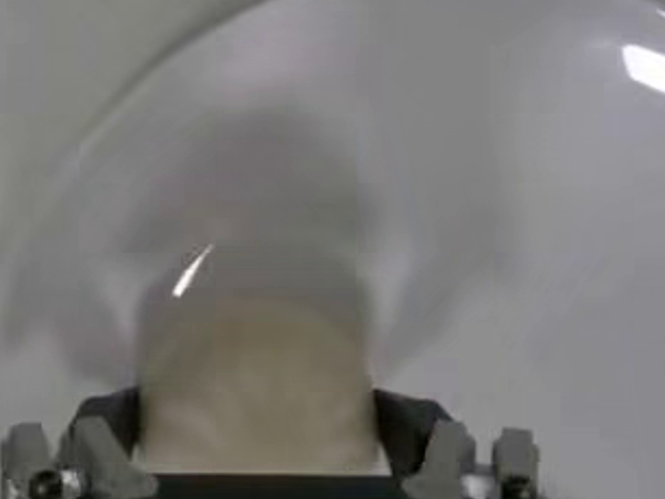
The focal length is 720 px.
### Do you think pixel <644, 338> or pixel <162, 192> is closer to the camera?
pixel <162, 192>

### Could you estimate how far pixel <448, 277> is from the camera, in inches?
9.9 inches

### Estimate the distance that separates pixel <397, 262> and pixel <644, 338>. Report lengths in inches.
3.6 inches

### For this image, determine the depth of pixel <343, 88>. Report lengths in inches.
9.1 inches

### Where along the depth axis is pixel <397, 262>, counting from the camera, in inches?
9.7 inches

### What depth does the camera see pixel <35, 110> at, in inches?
9.0 inches

